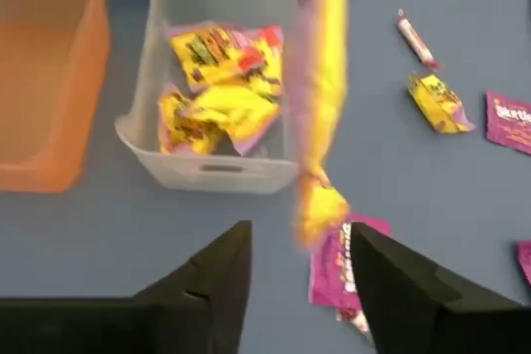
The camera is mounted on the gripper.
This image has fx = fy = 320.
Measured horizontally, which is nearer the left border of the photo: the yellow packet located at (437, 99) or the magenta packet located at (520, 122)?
the yellow packet
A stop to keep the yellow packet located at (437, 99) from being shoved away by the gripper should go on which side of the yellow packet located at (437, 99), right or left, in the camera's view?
right
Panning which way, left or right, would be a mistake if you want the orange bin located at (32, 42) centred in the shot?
right
